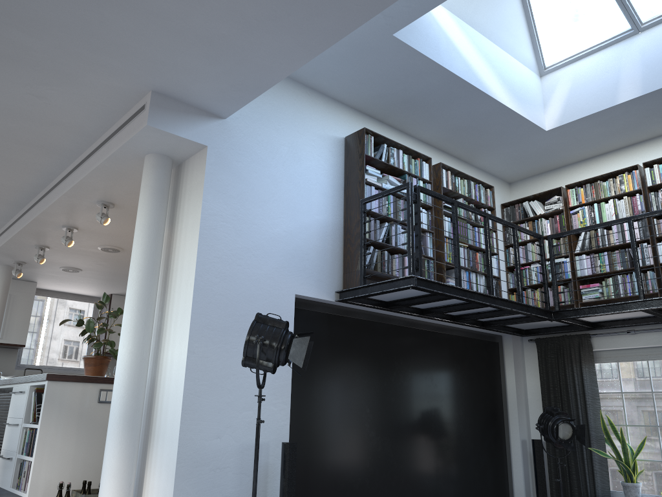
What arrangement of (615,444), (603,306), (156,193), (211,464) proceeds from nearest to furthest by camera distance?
(211,464)
(156,193)
(603,306)
(615,444)

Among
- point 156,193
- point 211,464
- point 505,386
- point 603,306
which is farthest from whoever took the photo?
point 505,386

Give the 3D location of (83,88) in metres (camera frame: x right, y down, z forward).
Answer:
(-1.96, -1.08, 4.53)

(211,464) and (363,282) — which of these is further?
(363,282)

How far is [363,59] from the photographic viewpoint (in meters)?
5.25

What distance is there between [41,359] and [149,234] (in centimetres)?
709

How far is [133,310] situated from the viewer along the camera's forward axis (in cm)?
449

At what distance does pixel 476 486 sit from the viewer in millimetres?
6207

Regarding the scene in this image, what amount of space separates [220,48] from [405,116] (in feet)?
9.00

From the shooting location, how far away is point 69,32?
387 cm

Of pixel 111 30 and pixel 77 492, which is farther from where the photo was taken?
pixel 77 492

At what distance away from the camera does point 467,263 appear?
635 cm

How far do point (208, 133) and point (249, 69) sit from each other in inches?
31.6

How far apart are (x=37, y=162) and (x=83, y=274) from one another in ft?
12.7

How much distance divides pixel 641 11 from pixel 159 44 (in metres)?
4.77

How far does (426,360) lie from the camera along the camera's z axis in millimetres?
6130

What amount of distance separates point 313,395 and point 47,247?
4.77 metres

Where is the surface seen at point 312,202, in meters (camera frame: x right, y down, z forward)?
(-0.17, -0.22, 5.40)

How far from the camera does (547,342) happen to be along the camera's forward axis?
689 cm

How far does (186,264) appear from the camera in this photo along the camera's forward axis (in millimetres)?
4570

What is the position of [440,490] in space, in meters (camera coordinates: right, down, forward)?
(1.11, 2.69, 5.82)

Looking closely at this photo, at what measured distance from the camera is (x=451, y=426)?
6.16 metres
